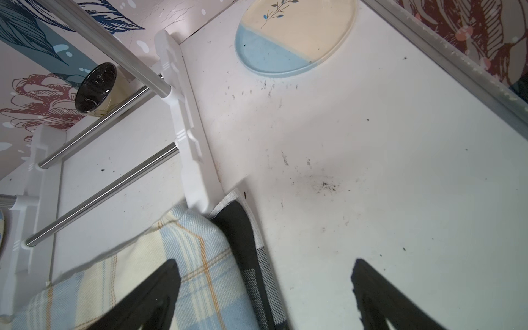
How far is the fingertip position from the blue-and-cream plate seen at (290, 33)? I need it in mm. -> About 340 mm from the blue-and-cream plate seen at (290, 33).
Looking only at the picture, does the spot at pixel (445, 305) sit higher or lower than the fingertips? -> In the picture, the spot at pixel (445, 305) appears lower than the fingertips.
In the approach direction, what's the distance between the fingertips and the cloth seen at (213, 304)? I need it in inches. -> 2.1 in or so.
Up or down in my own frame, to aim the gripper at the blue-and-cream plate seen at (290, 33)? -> In the end effector's frame, pointing straight at the blue-and-cream plate seen at (290, 33) requires the gripper to move up.
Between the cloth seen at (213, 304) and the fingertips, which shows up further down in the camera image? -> The cloth seen at (213, 304) is further down in the camera image.
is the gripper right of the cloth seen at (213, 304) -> Yes
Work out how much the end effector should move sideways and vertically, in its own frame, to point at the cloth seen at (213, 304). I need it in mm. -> In the gripper's frame, pointing the fingers straight at the cloth seen at (213, 304) calls for a shift of 57 mm to the left and 132 mm down.
